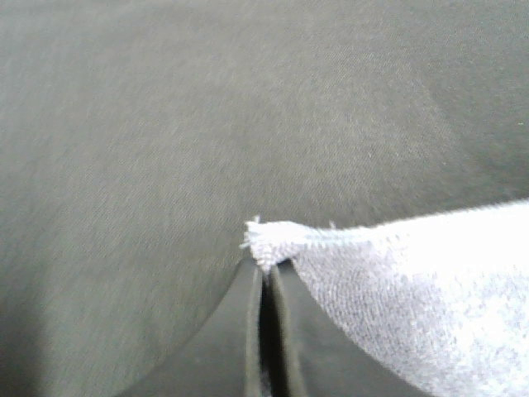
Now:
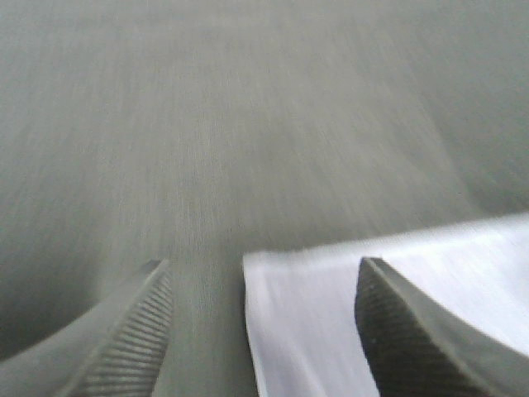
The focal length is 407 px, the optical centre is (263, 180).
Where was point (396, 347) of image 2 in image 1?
on the gripper
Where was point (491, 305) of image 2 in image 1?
out of view
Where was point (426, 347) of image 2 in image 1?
on the gripper
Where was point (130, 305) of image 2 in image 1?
on the gripper
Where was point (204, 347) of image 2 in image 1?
out of view
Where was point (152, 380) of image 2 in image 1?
on the gripper
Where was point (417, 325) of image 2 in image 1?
on the gripper
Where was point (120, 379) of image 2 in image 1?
on the gripper
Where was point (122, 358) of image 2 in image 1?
on the gripper
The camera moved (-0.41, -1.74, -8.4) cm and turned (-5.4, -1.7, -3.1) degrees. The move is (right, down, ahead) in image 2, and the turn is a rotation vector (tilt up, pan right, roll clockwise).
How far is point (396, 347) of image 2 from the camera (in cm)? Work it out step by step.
Match in image 1: it moves with the camera, so can't triangulate
Depth by eye ≈ 9.3 cm
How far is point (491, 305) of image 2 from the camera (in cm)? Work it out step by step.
Match in image 1: out of view, so can't triangulate
Depth by eye ≈ 30.9 cm
